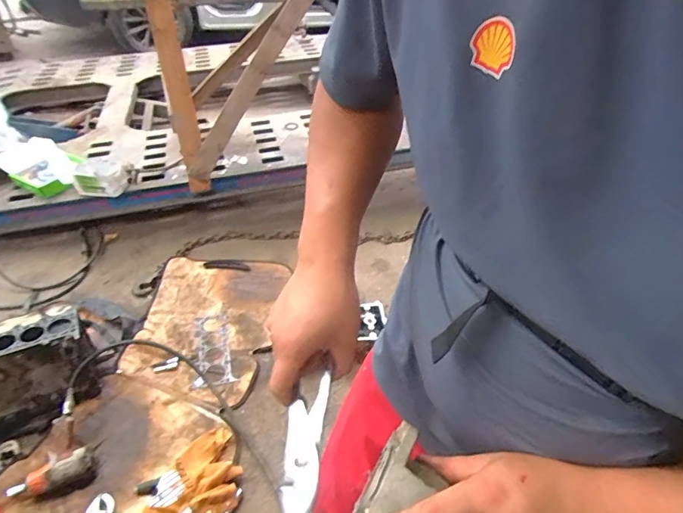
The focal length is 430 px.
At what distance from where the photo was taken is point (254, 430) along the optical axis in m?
1.342

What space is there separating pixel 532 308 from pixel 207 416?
52.19 inches

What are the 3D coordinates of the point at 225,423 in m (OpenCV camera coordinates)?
(-0.370, 0.530, 1.353)

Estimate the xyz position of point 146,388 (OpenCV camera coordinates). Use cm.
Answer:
(-66.3, 44.7, 143.5)

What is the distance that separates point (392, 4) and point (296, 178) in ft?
6.038

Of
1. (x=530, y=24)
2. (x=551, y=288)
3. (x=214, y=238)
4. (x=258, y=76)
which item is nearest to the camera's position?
(x=530, y=24)

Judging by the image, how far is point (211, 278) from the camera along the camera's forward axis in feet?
6.035

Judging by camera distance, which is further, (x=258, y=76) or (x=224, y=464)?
(x=258, y=76)

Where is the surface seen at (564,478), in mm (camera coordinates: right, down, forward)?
(158, 158, 310)

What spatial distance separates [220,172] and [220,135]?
10.21 inches

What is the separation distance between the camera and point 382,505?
1.031 feet

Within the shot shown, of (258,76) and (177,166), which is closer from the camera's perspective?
(258,76)

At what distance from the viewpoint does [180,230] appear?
2067 mm

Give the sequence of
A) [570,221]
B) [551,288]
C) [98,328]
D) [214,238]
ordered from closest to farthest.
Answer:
[570,221]
[551,288]
[98,328]
[214,238]

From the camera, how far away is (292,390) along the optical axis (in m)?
0.396

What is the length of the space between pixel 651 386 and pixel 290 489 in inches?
10.96

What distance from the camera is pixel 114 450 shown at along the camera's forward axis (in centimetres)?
126.8

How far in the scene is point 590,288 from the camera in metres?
0.239

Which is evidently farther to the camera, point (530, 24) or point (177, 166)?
point (177, 166)

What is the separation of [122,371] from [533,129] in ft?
5.152

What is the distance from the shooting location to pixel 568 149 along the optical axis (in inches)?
8.53

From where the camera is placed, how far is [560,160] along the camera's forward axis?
0.221m

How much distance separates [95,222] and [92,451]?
3.766 ft
